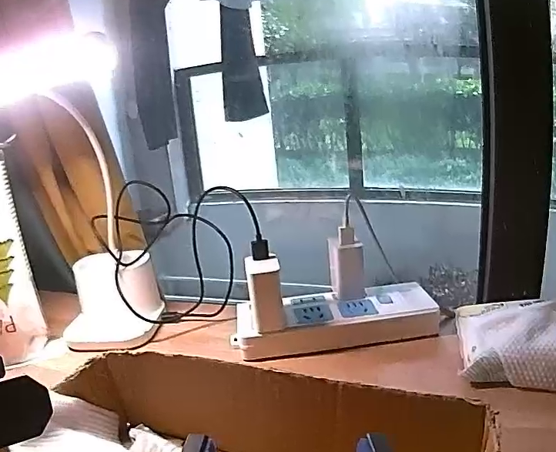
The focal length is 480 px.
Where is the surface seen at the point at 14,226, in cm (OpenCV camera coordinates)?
(-26.4, -1.0, 42.7)

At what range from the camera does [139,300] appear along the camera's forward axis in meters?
0.480

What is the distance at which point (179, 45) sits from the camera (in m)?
0.595

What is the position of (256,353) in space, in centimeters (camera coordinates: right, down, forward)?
(-1.9, 11.3, 41.0)

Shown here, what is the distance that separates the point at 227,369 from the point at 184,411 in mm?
53

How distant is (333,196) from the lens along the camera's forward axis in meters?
0.606

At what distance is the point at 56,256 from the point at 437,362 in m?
0.473

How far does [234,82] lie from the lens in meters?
0.595

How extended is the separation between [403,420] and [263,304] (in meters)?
0.188

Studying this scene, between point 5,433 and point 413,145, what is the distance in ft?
1.735

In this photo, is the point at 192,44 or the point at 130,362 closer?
the point at 130,362

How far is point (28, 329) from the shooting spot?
0.435 meters

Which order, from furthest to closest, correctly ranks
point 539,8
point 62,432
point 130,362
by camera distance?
point 539,8 → point 130,362 → point 62,432

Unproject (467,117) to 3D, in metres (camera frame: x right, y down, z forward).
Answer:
(0.221, -0.136, 0.523)

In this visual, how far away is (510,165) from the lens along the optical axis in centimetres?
46.1

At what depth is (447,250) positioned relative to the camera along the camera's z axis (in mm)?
578

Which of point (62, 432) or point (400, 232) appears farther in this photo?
point (400, 232)

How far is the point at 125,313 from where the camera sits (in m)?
0.474

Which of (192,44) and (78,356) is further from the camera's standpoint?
(192,44)

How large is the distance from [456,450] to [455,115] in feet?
1.350

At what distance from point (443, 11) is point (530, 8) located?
0.344 feet

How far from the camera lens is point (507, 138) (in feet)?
1.494

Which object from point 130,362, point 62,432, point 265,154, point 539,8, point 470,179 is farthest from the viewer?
point 265,154
